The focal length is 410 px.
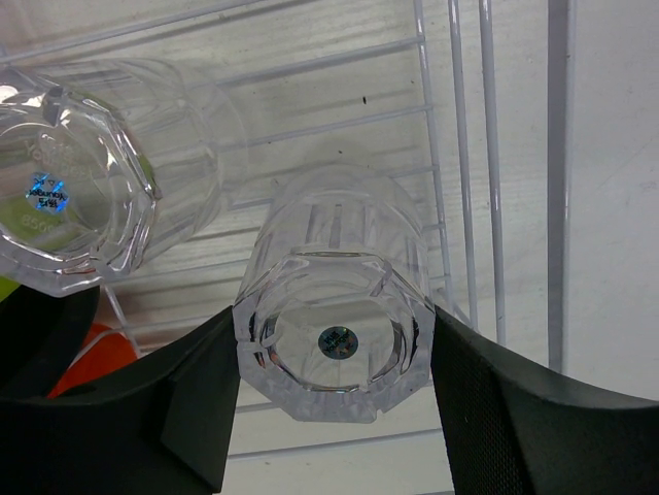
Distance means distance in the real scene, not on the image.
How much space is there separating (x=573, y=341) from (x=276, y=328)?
230 millimetres

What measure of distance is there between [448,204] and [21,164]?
7.56 inches

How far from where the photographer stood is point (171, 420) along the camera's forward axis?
0.271ft

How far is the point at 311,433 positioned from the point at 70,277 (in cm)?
23.0

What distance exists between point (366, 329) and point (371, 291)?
0.045ft

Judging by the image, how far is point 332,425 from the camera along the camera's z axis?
30.1 cm

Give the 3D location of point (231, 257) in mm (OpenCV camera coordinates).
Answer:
(-65, 2, 246)

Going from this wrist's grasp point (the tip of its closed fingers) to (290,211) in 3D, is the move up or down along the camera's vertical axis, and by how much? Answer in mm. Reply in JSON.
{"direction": "up", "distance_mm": 33}

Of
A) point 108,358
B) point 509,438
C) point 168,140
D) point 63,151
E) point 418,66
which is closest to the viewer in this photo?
point 509,438

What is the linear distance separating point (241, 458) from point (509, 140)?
29.6cm

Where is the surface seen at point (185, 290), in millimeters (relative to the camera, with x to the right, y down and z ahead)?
(-96, 23, 256)

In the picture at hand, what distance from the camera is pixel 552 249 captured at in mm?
240

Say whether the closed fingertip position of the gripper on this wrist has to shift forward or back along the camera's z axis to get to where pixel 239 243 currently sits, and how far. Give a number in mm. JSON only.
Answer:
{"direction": "forward", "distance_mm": 93}

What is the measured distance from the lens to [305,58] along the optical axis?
0.658ft

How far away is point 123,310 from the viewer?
0.263 meters

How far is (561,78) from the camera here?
203 millimetres

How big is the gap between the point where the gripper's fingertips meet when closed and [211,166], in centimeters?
7.6

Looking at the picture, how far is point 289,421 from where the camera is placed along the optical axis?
0.300 m

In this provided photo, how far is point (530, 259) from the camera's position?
24.3cm

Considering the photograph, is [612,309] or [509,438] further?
[612,309]

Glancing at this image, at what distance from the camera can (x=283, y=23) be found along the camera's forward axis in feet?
0.638

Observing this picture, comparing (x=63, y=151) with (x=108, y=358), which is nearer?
(x=63, y=151)

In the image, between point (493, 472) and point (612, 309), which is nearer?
point (493, 472)

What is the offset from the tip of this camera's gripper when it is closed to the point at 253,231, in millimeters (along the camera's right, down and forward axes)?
(-48, -31, 89)

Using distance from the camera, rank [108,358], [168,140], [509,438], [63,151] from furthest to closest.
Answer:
[108,358], [168,140], [63,151], [509,438]

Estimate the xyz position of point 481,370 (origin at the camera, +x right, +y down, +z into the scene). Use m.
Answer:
(0.032, 0.026, 0.089)

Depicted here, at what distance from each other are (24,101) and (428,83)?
169 mm
